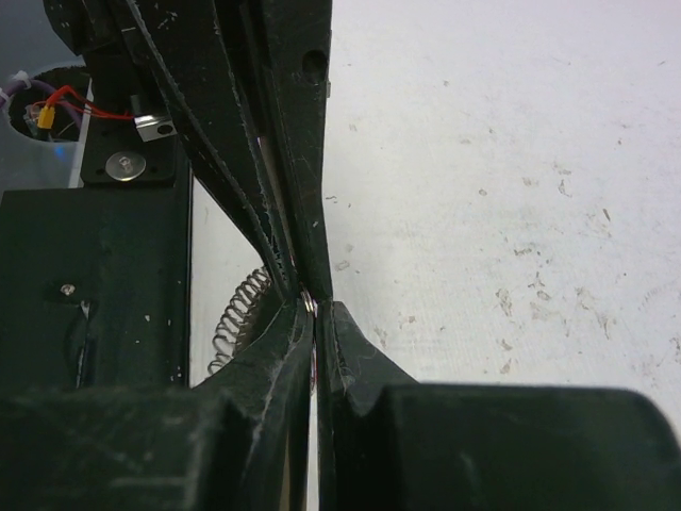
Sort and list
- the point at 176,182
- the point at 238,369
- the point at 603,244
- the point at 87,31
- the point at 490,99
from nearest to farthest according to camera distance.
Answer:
1. the point at 238,369
2. the point at 87,31
3. the point at 176,182
4. the point at 603,244
5. the point at 490,99

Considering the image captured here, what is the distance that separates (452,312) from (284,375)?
0.876 ft

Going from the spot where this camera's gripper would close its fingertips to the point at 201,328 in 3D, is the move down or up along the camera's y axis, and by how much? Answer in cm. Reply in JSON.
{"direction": "down", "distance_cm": 3.1}

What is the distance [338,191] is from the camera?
0.378 meters

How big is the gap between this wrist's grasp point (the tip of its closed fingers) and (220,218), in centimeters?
22.2

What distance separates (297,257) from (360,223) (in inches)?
8.55

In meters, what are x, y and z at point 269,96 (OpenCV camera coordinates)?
(-0.020, -0.046, 0.132)

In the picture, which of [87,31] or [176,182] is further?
[176,182]

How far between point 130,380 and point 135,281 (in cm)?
6.9

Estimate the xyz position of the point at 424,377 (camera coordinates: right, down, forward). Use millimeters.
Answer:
(55, 81, 308)

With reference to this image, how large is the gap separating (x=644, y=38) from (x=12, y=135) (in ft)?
2.204

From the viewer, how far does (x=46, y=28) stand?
433 mm

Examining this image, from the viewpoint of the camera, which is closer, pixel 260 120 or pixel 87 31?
pixel 260 120

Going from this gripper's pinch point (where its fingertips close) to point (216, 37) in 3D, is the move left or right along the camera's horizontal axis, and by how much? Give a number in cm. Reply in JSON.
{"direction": "left", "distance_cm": 2.4}

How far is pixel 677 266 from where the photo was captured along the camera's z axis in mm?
384

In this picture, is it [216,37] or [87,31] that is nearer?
[216,37]

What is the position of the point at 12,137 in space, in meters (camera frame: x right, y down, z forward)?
(-0.265, -0.095, 0.360)

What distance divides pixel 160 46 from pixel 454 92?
0.394 m

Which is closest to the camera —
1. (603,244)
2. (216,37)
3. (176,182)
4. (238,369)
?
(238,369)

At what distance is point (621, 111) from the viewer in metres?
0.477

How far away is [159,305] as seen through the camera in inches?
12.14

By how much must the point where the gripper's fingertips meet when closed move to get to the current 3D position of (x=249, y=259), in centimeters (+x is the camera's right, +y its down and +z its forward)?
(-5.8, -1.5, 18.6)

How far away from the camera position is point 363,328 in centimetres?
32.0

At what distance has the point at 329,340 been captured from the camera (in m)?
0.109

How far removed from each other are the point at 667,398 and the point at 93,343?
38.8 cm

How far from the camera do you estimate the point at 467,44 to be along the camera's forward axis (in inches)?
19.79

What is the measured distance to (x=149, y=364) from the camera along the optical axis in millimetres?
288
